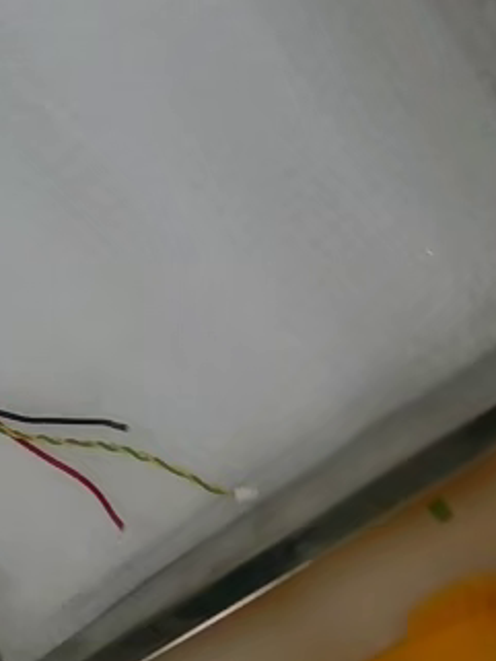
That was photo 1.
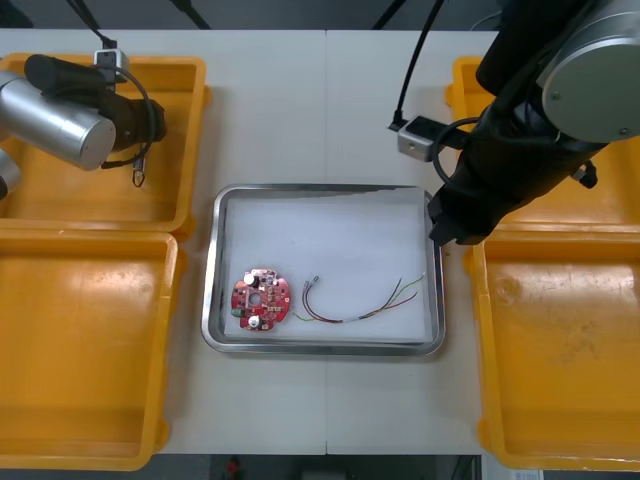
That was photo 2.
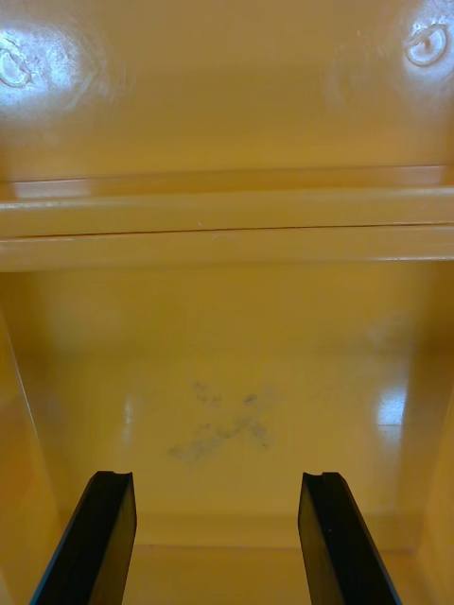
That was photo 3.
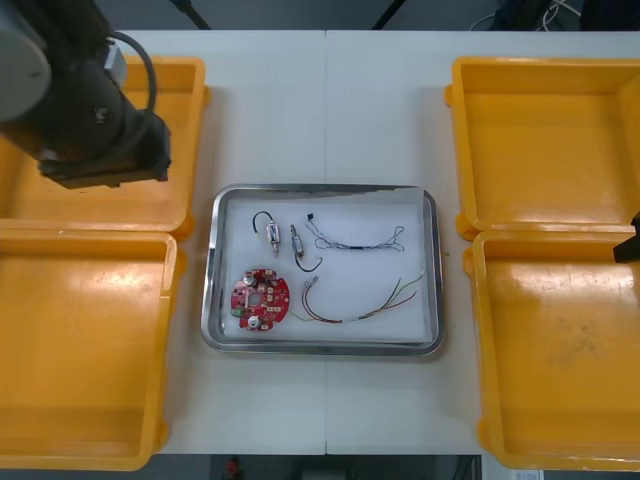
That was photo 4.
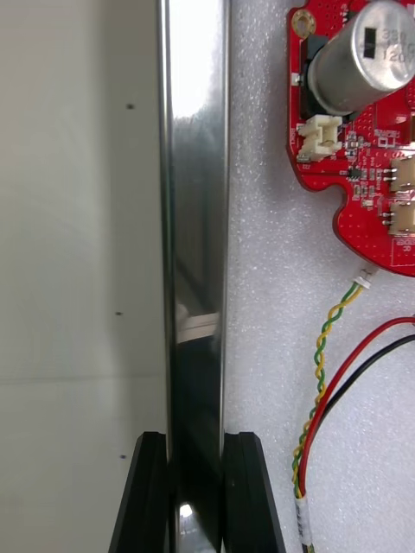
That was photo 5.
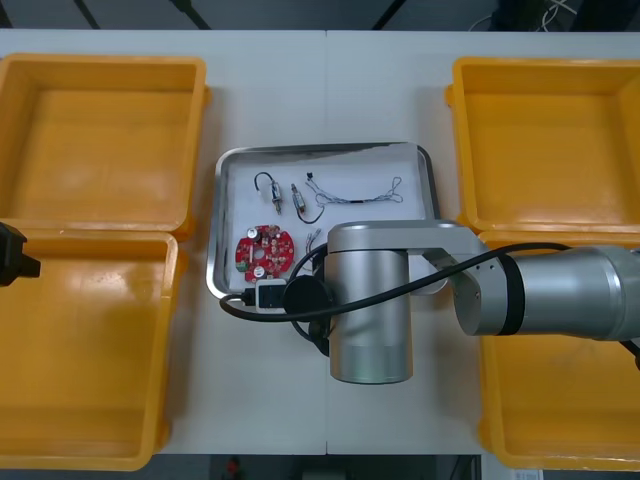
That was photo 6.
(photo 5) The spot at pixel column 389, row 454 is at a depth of 6.7 in.
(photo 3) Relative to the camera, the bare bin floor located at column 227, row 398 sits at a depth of 10.2 in.
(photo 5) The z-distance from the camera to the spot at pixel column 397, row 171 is 5.0 in.
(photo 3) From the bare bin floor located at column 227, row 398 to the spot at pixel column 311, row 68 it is 8.0 in.
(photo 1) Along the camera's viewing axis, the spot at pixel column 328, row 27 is 8.3 in out.
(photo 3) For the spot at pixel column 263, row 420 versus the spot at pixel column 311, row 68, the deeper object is the spot at pixel column 263, row 420.
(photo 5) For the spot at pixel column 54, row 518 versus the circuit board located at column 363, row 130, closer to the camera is the circuit board located at column 363, row 130.
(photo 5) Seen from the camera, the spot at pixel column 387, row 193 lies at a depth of 5.1 in.
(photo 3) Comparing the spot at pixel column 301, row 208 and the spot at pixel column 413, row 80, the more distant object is the spot at pixel column 413, row 80.
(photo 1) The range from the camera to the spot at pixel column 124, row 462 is 9.8 in.
